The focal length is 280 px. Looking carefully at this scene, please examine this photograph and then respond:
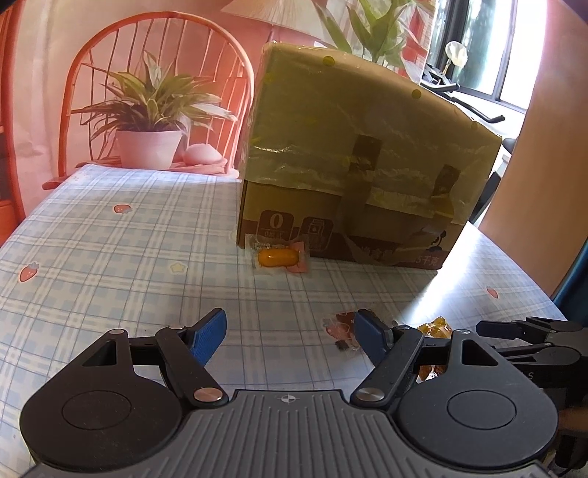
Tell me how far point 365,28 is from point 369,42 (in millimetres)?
40

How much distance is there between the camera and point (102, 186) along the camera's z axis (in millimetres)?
354

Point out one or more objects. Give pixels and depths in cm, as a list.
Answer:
- cardboard box (360,166): 25.4 cm

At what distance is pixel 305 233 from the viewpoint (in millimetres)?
298

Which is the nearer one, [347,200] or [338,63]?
[338,63]

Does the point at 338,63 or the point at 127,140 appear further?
the point at 127,140

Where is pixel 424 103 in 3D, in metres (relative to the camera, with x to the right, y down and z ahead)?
(0.132, -0.140, 0.216)

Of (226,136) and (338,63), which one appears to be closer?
(338,63)

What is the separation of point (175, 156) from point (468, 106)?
4.869ft

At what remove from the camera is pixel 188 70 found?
0.421 m

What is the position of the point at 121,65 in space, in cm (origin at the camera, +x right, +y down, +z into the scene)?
(-30.5, -33.5, 35.0)

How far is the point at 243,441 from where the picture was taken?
4.5cm

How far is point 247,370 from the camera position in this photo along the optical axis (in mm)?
192

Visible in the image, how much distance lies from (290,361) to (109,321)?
0.507ft

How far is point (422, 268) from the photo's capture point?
13.96 inches

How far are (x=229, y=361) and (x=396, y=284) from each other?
0.220 m

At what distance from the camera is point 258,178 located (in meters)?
0.255

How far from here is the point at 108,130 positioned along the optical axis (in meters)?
0.416
